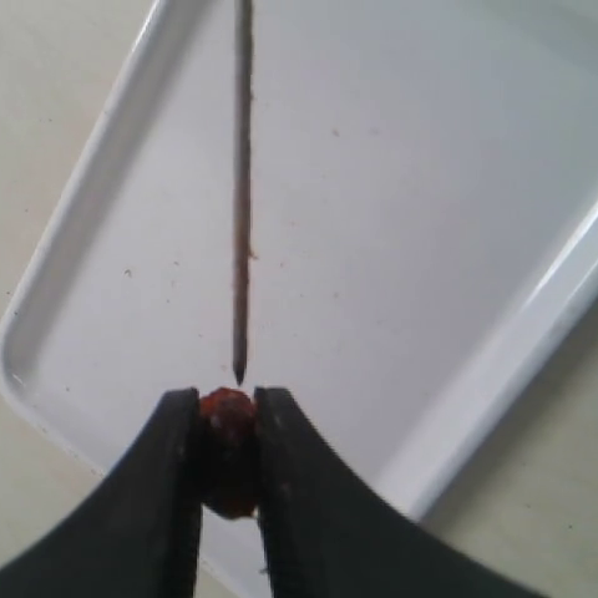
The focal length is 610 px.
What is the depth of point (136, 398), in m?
0.276
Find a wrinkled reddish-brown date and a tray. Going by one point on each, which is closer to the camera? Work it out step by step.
Wrinkled reddish-brown date: pixel (227, 474), depth ≈ 10.7 cm
Tray: pixel (437, 136), depth ≈ 22.2 cm
Comparison: 10.7 < 22.2
Closer: wrinkled reddish-brown date
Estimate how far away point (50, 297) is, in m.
0.285
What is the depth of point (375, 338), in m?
0.236
